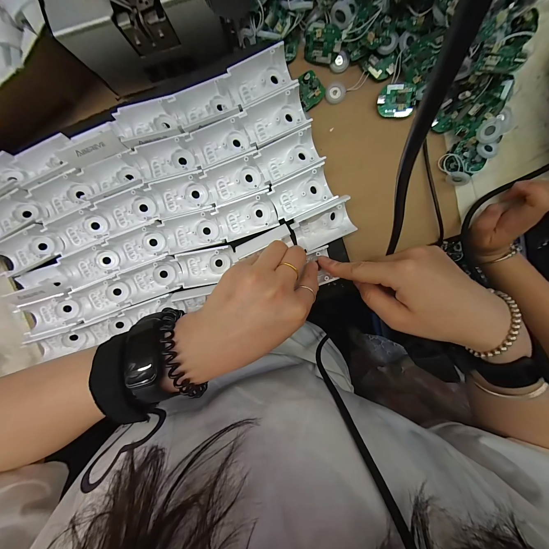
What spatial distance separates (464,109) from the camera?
222mm

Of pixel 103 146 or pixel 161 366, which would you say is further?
pixel 103 146

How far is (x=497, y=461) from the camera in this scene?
19.5cm

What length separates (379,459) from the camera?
16.9 centimetres

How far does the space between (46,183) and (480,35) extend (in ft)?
1.311

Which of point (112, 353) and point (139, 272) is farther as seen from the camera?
point (139, 272)

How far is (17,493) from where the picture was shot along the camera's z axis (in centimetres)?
16.9

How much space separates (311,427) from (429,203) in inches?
9.59

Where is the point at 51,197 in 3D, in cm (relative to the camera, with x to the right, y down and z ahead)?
(-22.4, -7.7, 24.1)

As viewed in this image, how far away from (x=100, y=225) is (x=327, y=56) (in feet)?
0.925

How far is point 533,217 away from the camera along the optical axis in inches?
8.95

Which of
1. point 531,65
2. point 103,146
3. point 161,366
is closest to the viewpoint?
point 161,366

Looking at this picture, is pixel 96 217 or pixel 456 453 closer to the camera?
pixel 456 453

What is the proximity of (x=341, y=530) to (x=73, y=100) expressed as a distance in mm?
431

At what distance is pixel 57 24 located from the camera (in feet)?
0.577

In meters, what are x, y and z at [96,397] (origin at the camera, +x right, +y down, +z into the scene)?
(-0.120, 0.083, 0.163)

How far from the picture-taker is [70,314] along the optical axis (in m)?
0.255

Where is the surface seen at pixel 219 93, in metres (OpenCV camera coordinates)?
(-0.051, -0.167, 0.222)

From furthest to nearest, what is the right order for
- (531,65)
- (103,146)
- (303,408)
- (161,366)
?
(531,65)
(103,146)
(303,408)
(161,366)

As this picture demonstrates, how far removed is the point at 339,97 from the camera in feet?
0.799

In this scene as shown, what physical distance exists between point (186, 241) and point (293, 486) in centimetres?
21.9

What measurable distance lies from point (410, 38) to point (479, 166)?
13.7 cm

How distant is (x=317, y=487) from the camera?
0.523 feet
